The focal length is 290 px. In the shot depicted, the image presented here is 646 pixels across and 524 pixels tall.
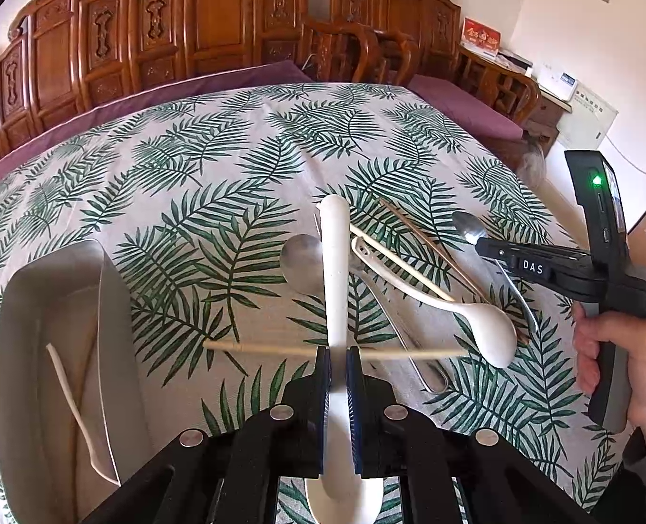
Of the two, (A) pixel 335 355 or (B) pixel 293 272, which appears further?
(B) pixel 293 272

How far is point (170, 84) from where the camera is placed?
811 mm

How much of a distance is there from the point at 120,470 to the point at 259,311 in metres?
0.15

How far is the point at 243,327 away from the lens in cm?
20.0

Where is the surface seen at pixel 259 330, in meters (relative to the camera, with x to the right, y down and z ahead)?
(-0.045, 0.048, 0.201)

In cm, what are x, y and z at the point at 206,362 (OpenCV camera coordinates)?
(-8.1, 6.7, 18.1)

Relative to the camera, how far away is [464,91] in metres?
1.15

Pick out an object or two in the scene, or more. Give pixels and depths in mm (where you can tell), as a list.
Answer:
- small metal spoon (469,228): 278 mm
- pale chopstick (272,350): 192 mm
- white utensil (77,411)
- grey tray (29,321)
- white plastic spoon (334,245)

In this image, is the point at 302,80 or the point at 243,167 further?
the point at 302,80

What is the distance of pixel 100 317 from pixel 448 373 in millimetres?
240

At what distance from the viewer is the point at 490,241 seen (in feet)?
0.81

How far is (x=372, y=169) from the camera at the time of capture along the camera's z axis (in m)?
0.34

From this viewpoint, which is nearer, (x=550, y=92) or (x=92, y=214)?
(x=92, y=214)

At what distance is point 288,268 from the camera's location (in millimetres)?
235

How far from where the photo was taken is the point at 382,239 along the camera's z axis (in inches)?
10.55

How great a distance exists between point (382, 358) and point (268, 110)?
409 mm

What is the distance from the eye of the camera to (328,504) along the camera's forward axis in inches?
3.85

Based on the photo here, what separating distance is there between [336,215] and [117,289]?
0.18m
